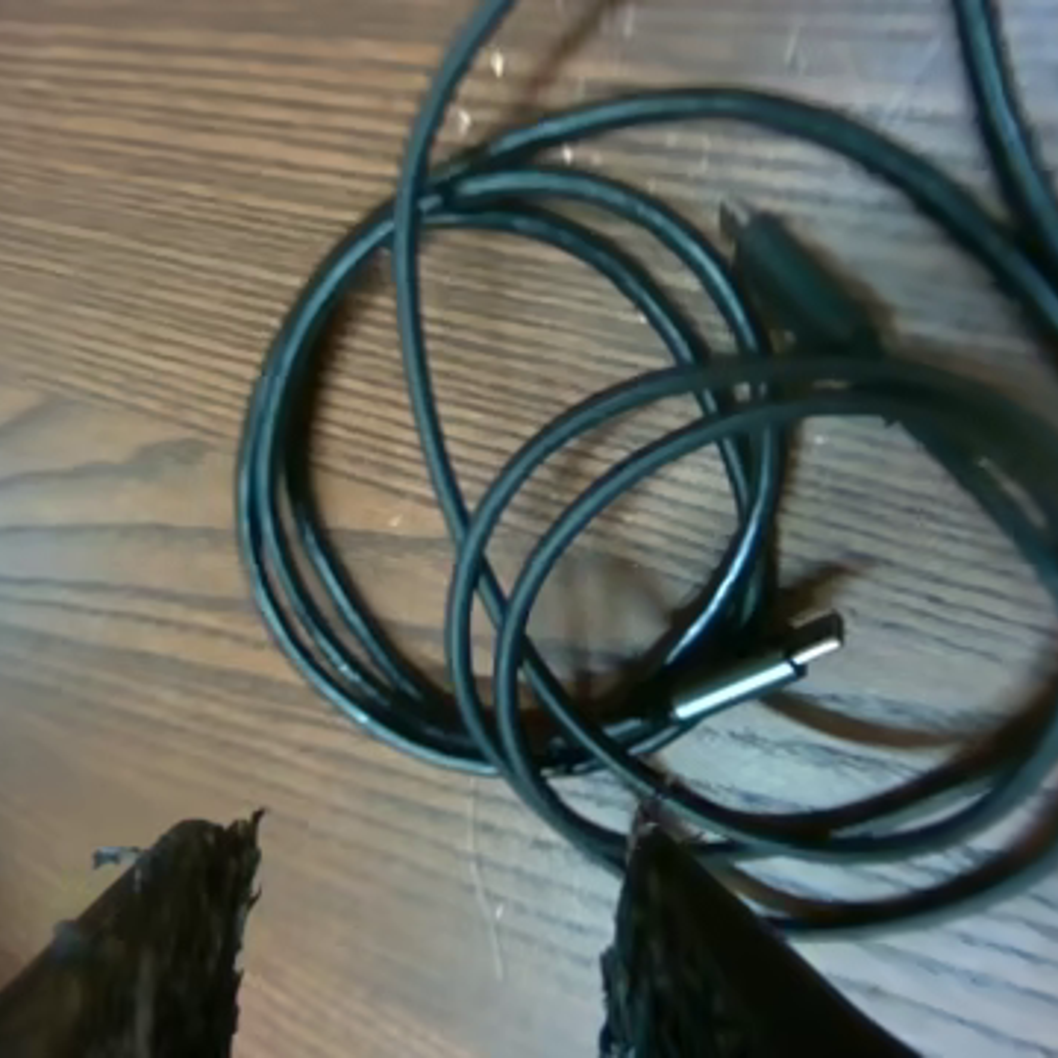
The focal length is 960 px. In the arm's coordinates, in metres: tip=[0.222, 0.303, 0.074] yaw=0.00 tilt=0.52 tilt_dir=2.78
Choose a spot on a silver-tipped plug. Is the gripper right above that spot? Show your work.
Silver-tipped plug: pixel (759, 674)
Spot straight below the gripper: (668, 621)
Error right in the image: about 0.018 m
Error up in the image: about -0.003 m
Image right, in the arm's axes = (cos(yaw), sin(yaw)) = (cos(0.00), sin(0.00)) = (1.000, 0.000)
Image up, in the arm's axes = (-sin(yaw), cos(yaw)) = (0.000, 1.000)
Move = error right * image right + error up * image up = 0.018 * (1.000, 0.000) + (-0.003) * (0.000, 1.000) = (0.018, -0.003) m
New position = tip + move = (0.222, 0.303) + (0.018, -0.003) = (0.240, 0.300) m
Distance to move = sqrt(0.018^2 + (-0.003)^2) = 0.018 m
Lined up (within 0.02 m)? 0.018 < 0.02, so yes
